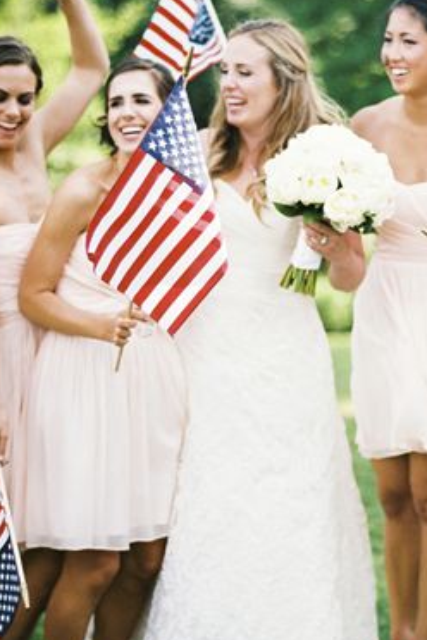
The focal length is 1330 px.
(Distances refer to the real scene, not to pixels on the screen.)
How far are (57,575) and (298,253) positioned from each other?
151 centimetres

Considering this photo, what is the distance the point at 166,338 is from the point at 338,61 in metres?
19.6

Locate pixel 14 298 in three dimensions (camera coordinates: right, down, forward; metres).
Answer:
(-0.73, -0.08, 4.92)

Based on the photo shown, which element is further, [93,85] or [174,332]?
[93,85]

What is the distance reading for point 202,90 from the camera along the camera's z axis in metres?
26.3

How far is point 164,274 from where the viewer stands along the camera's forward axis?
4.53 metres

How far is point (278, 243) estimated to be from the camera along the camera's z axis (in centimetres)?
495

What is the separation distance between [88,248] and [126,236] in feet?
0.44

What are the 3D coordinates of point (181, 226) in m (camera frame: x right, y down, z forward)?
(-0.11, -0.32, 4.55)

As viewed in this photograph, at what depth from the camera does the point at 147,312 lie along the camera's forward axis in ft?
15.0

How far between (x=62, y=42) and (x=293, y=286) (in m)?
15.9

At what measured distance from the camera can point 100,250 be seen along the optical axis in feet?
14.9

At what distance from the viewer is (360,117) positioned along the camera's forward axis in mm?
5692

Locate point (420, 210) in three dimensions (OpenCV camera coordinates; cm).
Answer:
(83, -44, 528)

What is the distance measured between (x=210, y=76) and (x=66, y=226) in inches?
824

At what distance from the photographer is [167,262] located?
452 centimetres

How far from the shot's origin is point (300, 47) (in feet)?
16.7

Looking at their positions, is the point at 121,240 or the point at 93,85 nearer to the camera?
the point at 121,240

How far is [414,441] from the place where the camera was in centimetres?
527

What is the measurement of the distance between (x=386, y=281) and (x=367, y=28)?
1936 centimetres
